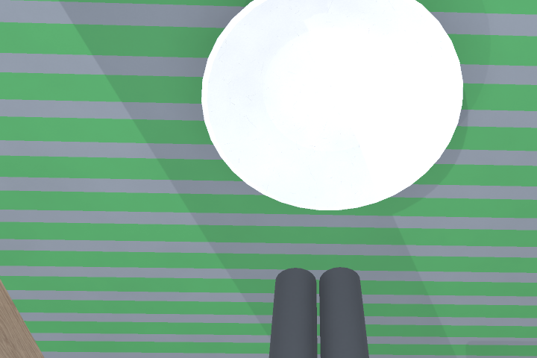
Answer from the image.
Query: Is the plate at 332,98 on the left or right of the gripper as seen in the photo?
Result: right
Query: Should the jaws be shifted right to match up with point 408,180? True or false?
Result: true
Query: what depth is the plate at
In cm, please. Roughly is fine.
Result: approx. 27 centimetres
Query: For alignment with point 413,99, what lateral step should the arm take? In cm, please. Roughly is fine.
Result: right: 6 centimetres
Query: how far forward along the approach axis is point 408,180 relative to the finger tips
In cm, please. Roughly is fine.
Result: approx. 12 centimetres
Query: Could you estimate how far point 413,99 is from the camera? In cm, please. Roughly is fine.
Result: approx. 27 centimetres
